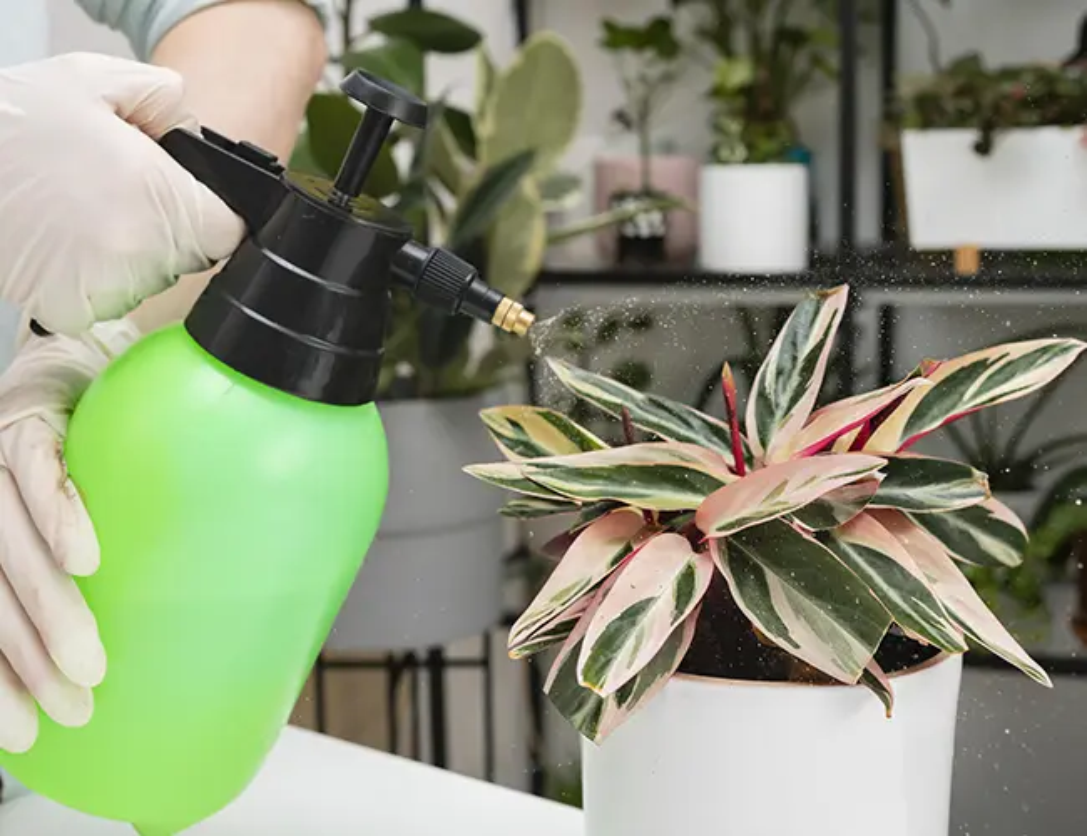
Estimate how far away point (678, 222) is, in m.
1.561
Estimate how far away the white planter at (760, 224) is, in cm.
141.7
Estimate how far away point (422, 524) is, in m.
1.096
